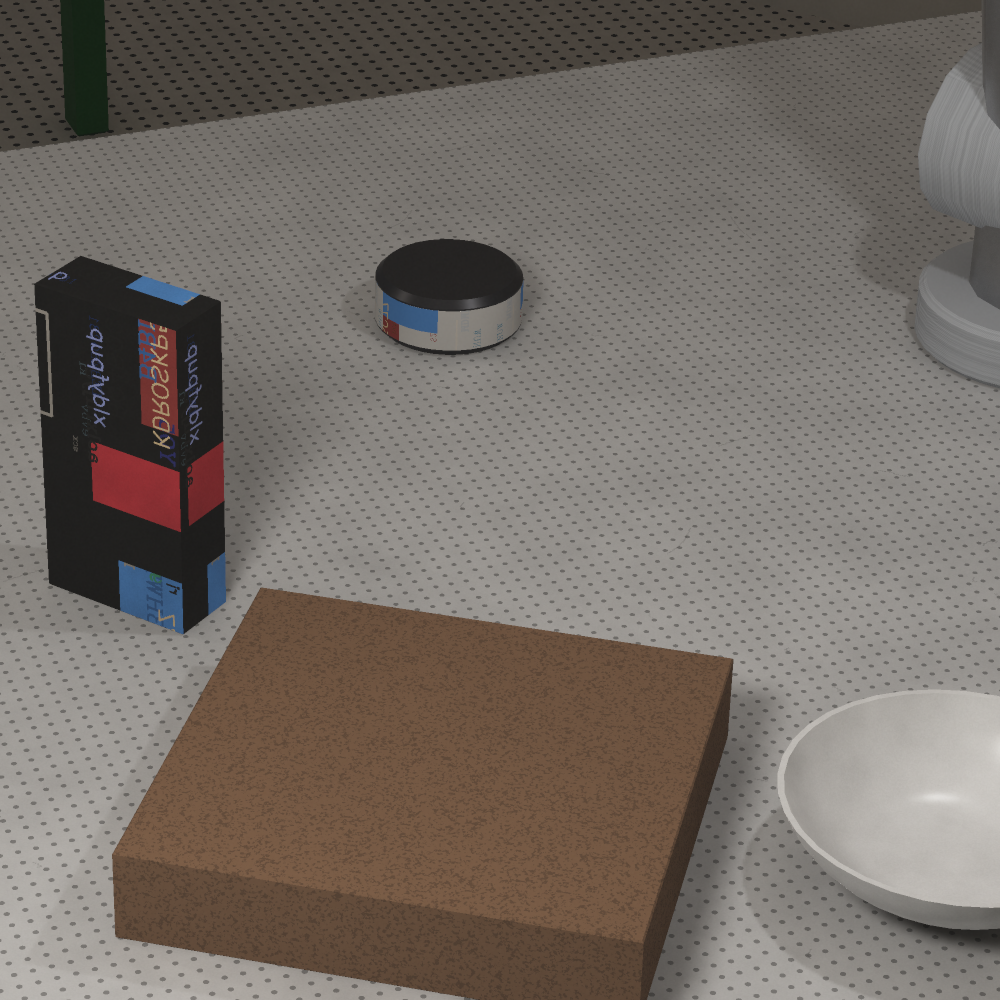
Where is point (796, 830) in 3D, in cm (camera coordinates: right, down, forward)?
(12.9, 14.3, 145.0)

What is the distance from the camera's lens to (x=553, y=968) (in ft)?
4.569

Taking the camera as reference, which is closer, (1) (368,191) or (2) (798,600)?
(2) (798,600)

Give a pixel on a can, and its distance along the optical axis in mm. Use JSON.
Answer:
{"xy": [448, 296], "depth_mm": 1886}

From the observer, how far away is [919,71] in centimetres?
226.4

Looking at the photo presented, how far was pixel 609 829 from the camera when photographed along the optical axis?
144.0 centimetres

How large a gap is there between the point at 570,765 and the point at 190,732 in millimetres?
171

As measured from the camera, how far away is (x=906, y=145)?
216.1 cm

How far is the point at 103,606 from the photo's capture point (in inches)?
65.55

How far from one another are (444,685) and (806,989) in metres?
0.226

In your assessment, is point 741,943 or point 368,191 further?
point 368,191

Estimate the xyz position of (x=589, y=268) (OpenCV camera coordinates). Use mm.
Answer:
(54, -138, 1998)

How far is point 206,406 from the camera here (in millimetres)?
1600

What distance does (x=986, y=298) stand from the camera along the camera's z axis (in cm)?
189.8

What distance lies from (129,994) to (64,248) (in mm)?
701

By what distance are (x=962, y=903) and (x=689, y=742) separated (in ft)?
0.506

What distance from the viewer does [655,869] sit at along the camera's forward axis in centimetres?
141.7

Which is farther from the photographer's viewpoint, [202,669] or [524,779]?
[202,669]
